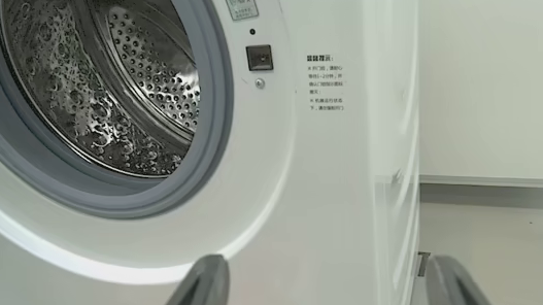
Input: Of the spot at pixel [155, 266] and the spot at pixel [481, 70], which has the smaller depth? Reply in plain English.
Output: The spot at pixel [155, 266].
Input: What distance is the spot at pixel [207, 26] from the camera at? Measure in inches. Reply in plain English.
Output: Estimated at 18.4 inches.
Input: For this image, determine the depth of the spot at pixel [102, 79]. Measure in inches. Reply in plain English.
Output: 34.1 inches from the camera.
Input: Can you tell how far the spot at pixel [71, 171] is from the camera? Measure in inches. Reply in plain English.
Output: Roughly 24.8 inches from the viewpoint.
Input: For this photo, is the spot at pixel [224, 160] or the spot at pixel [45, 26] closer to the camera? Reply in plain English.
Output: The spot at pixel [224, 160] sits closer.
